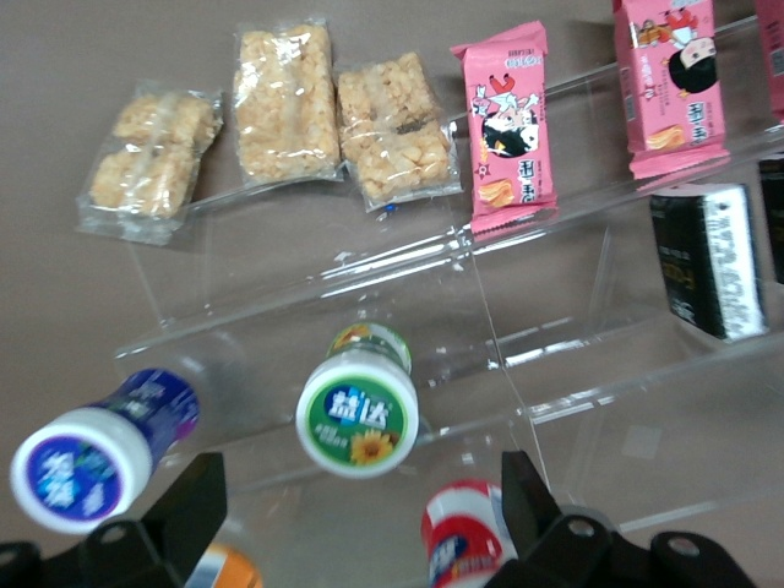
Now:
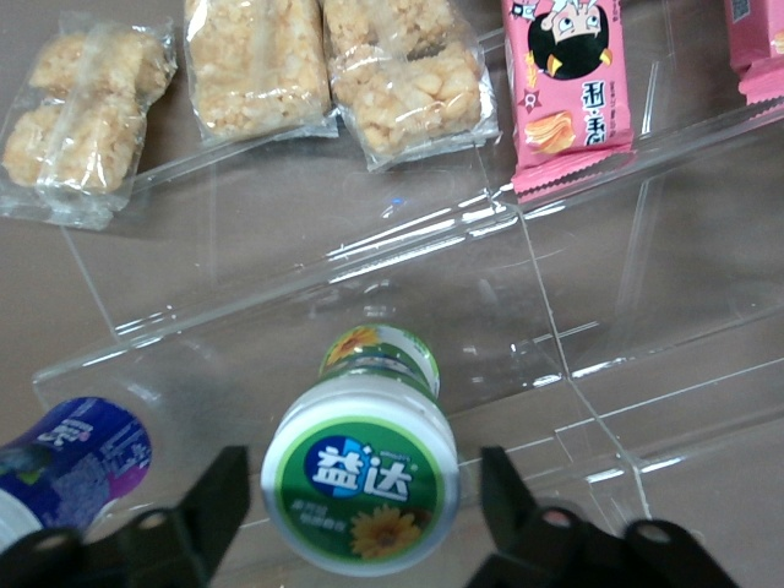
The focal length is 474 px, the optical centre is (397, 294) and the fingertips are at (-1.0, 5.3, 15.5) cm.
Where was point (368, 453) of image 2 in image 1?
[363, 396]
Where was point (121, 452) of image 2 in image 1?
[183, 408]
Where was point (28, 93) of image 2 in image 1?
[113, 141]
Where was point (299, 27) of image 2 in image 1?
[320, 105]
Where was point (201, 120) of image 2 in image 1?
[244, 169]
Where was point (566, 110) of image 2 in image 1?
[507, 178]
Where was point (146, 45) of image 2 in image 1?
[202, 109]
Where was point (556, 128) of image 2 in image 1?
[501, 190]
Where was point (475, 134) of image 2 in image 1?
[444, 189]
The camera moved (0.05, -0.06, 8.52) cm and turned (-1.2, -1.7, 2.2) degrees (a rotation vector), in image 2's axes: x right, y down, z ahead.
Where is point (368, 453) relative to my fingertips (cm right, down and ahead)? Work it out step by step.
Match in image 1: (363, 396)
Lens distortion: small
With the camera's turn undone = (363, 396) rotated by (1.2, 1.7, -2.2) degrees = (381, 386)
Disparity in y = 386 − 453 = -67 px
Pixels from centre = 386 − 294 = 92 px
Depth = (focal length × move down − pixels from centre × move ahead) / disparity = (474 × (-0.06) − 92 × 8.52) / (-67) = (-28.44 − 783.84) / (-67) = -812.28 / (-67) = 12.1 cm
Right of the camera = (x − centre x) × depth / focal length = (368 − 397) × 12.1 / 474 = -0.7 cm
Down from the camera = (y − centre y) × depth / focal length = (453 − 294) × 12.1 / 474 = 4.1 cm
From the fingertips = (right, down, depth) − fingertips = (-0.7, 4.1, 12.1) − (-1.0, 5.3, 15.5) = (0.3, -1.2, -3.4) cm
Between the fingers? maybe
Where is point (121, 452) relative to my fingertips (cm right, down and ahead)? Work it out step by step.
Match in image 1: (183, 408)
Lens distortion: small
With the camera's turn undone = (183, 408) rotated by (1.2, 1.7, -2.2) degrees = (205, 404)
Disparity in x = 205 − 121 = 84 px
Pixels from centre = 205 − 397 = -192 px
Depth = (focal length × move right − pixels from centre × move ahead) / disparity = (474 × 0.05 − (-192) × 8.52) / 84 = (23.7 − (-1635.84)) / 84 = 1659.54 / 84 = 19.8 cm
Right of the camera ≈ -11.7 cm
Down from the camera ≈ 6.7 cm
From the fingertips = (right, down, depth) − fingertips = (-11.7, 6.7, 19.8) − (-1.0, 5.3, 15.5) = (-10.7, 1.4, 4.3) cm
Between the fingers? no
